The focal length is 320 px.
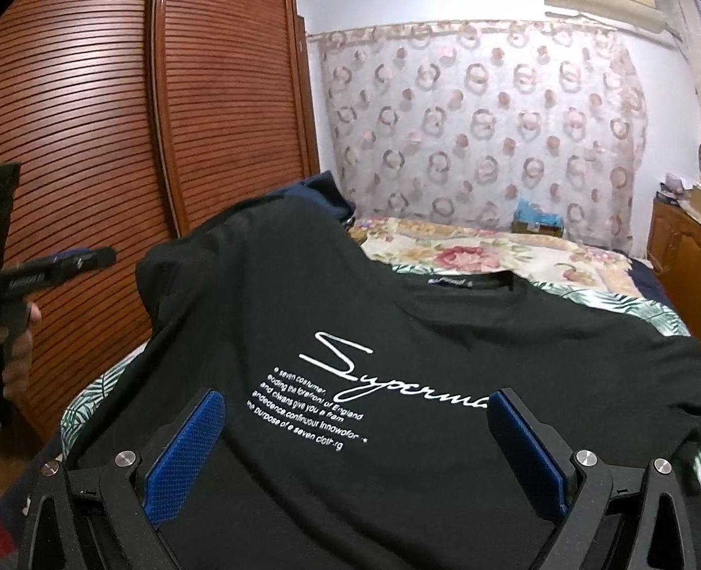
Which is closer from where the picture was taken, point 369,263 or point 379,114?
point 369,263

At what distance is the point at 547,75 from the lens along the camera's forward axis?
1452mm

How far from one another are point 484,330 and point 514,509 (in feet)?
0.632

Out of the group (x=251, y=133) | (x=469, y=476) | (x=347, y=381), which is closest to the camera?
(x=469, y=476)

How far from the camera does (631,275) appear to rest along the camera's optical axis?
932mm

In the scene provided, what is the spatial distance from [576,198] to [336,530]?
2216 millimetres

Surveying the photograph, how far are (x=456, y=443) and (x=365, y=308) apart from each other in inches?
8.26

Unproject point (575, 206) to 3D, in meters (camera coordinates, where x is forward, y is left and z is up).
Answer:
(1.697, -1.431, 0.532)

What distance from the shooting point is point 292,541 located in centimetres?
15.0

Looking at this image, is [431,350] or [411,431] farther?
[431,350]

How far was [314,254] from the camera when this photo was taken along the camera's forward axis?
48.3cm

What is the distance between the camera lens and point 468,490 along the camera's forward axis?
0.547 feet

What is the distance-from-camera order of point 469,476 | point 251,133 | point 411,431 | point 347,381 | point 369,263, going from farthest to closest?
point 251,133 > point 369,263 > point 347,381 > point 411,431 > point 469,476

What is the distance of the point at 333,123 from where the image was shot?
2.247m

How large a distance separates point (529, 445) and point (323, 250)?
43.6 centimetres

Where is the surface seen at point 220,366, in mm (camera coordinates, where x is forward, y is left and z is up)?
(310, 134, -82)

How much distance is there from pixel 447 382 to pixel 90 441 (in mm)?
344

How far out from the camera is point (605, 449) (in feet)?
0.548

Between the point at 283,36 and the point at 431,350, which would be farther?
the point at 283,36

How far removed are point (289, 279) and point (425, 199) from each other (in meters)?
1.957

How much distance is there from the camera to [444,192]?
212.4 cm

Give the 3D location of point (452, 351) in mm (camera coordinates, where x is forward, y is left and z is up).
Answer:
(302, -98, -63)

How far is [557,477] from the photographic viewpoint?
59 millimetres
